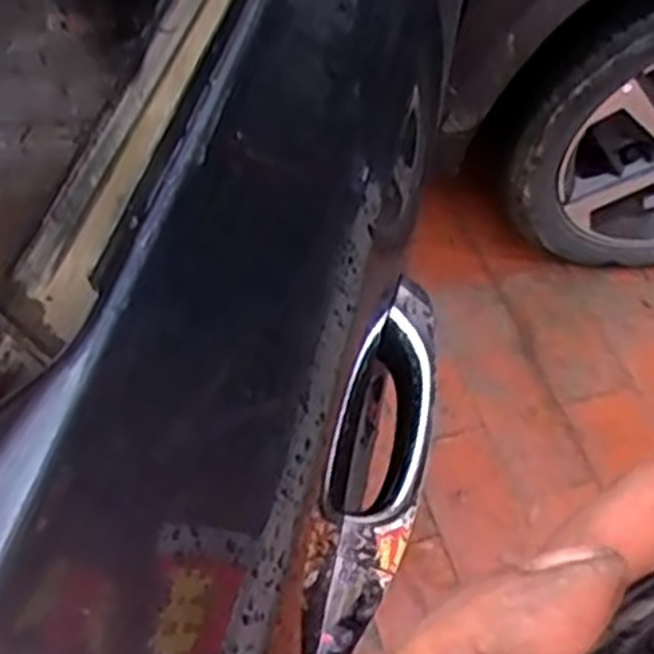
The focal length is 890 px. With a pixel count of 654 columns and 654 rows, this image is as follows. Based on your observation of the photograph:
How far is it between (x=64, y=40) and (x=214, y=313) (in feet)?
4.22

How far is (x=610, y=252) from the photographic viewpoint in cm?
177.3

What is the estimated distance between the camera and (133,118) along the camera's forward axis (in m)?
0.31

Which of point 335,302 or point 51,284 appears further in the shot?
point 335,302

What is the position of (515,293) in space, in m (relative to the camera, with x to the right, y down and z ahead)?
(0.371, -0.065, 1.742)

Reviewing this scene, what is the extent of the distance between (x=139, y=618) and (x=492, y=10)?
115.6 cm

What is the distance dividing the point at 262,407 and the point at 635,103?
132.2 centimetres

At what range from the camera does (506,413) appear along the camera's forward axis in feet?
5.29

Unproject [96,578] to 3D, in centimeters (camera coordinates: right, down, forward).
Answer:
(-6.3, 6.9, 23.9)

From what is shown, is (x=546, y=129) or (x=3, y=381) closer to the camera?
(x=3, y=381)

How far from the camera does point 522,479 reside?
1.55 metres

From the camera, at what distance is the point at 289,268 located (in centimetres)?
34.6

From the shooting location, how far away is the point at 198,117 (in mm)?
324

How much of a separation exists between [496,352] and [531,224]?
0.812 feet

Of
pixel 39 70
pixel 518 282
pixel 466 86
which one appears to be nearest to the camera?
pixel 466 86

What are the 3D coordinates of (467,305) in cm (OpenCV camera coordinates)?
(27.1, -4.1, 171.0)

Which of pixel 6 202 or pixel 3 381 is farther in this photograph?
pixel 6 202

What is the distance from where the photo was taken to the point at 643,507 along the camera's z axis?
0.14 m

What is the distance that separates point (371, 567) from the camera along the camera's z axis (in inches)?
15.54

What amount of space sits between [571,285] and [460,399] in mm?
369

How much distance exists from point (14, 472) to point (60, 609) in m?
0.04

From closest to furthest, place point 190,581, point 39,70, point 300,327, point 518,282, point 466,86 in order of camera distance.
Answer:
point 190,581 → point 300,327 → point 466,86 → point 39,70 → point 518,282

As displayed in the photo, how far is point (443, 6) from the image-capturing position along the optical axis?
0.87m
